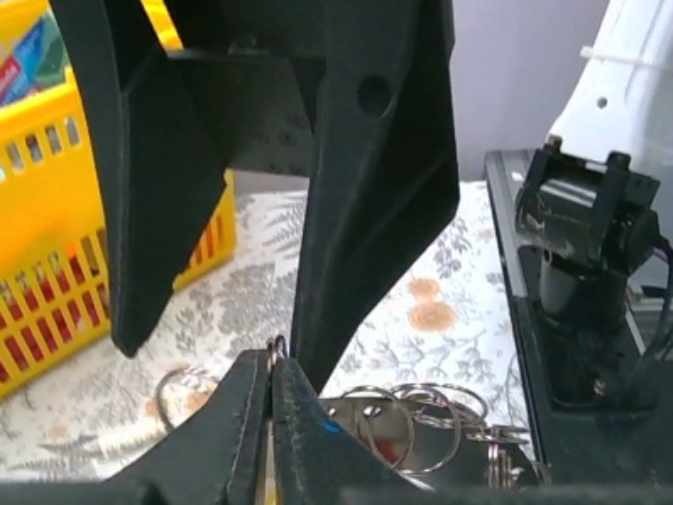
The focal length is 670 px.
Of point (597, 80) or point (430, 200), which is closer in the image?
point (430, 200)

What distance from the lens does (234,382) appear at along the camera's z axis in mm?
119

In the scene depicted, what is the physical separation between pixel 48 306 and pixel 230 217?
197mm

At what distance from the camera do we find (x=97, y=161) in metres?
0.18

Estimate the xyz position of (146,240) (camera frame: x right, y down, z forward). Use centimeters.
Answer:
(-5.6, -0.3, 19.1)

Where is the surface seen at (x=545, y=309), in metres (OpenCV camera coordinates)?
(0.163, 0.046, 0.536)

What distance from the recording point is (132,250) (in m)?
0.19

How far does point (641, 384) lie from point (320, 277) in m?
0.40

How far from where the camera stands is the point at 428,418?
18.88 inches

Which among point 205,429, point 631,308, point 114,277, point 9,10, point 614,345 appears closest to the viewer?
point 205,429

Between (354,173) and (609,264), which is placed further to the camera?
(609,264)

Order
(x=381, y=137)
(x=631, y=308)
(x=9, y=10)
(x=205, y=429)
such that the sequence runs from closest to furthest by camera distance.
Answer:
1. (x=205, y=429)
2. (x=381, y=137)
3. (x=631, y=308)
4. (x=9, y=10)

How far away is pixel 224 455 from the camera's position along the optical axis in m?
0.09

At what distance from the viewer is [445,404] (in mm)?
488

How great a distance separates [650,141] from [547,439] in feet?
0.68

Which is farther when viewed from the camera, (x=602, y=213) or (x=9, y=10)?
(x=9, y=10)

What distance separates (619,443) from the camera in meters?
0.45

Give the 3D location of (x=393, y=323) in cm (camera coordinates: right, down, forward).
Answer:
(4.7, 6.1, 57.1)

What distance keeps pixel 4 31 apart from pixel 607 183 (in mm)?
609

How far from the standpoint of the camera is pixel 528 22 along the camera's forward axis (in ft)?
2.35

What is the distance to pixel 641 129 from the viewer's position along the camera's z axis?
1.437ft

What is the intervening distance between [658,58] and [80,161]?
40.0 centimetres
